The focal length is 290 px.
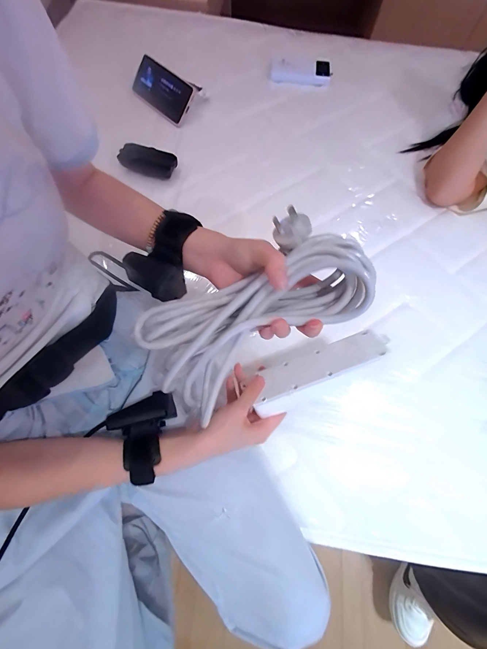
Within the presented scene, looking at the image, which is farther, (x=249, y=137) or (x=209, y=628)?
(x=209, y=628)

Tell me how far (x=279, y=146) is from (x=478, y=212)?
42.5 centimetres

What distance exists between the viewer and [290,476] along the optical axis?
15.91 inches

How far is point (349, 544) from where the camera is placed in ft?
1.275

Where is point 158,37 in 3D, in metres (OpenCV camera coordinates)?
(-0.232, -0.787, 0.785)

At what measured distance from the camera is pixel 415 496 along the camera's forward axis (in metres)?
0.403

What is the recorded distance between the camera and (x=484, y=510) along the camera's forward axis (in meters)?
0.394

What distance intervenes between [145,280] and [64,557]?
32.5cm

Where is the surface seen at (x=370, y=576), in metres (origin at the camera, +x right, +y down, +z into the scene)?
(0.339, 0.675, 0.767)

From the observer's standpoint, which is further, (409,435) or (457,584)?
(457,584)

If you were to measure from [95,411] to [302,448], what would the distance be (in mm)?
282

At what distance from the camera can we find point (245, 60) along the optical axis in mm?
715

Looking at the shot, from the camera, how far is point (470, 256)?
0.525m

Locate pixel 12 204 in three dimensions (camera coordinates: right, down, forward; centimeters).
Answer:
(-15.5, -8.0, 19.2)

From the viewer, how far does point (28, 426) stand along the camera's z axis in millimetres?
295

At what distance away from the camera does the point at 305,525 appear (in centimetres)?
38.8

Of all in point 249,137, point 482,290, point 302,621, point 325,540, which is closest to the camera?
point 302,621

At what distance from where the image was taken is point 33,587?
0.297m

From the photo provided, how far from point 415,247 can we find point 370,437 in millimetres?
349

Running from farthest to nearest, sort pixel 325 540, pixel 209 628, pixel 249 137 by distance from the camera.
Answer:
pixel 209 628, pixel 249 137, pixel 325 540

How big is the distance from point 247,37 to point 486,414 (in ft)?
3.307

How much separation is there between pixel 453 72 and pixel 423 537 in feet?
3.353

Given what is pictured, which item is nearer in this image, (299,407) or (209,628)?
(299,407)
